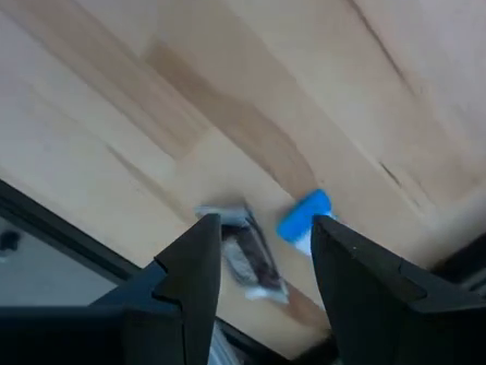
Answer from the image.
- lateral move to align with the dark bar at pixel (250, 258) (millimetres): left by 6
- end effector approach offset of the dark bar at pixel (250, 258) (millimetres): 79
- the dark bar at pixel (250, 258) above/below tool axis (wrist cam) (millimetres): down by 62
